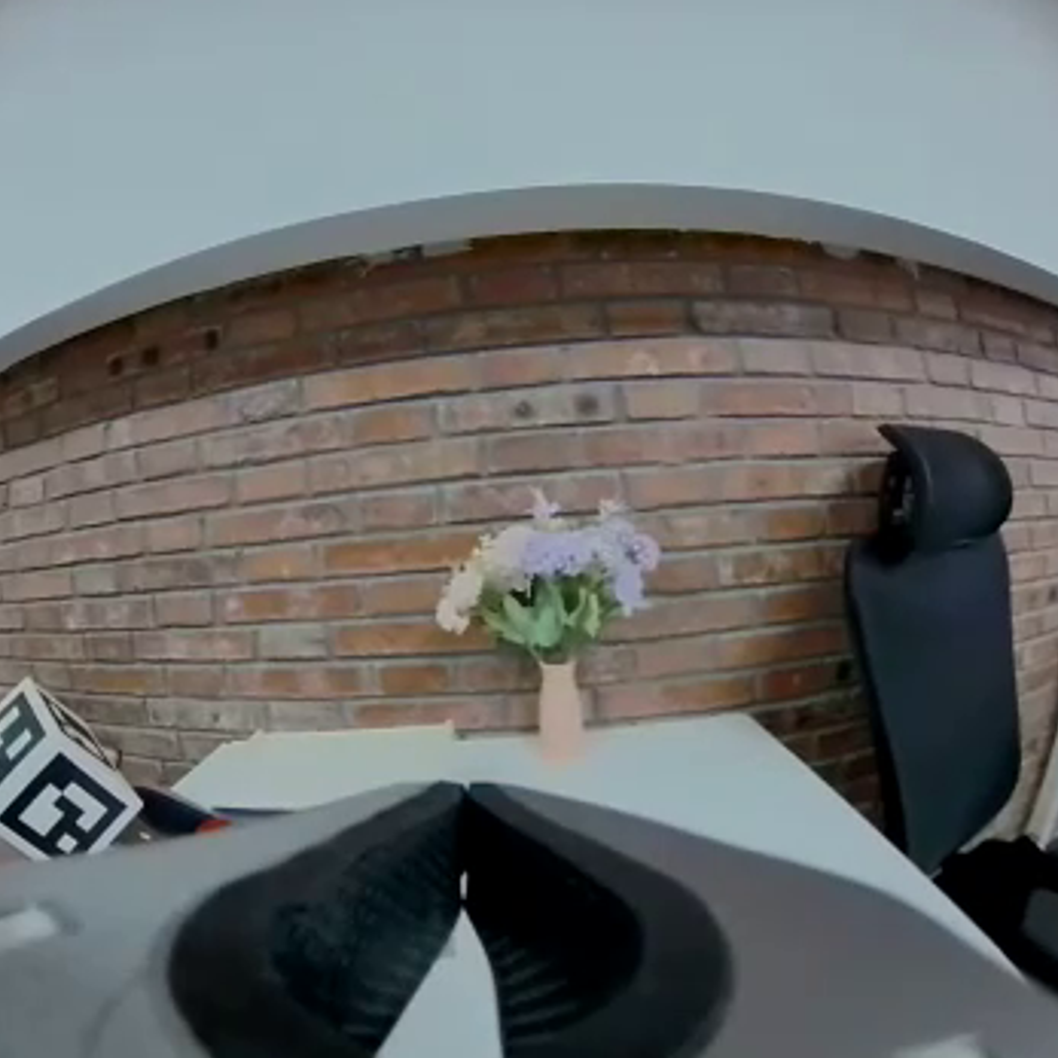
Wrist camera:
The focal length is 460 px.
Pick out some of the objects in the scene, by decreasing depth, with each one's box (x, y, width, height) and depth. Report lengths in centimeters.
1. pink flower vase: [540, 662, 45, 100]; 55.1 cm
2. artificial flower bouquet: [436, 491, 226, 268]; 51.0 cm

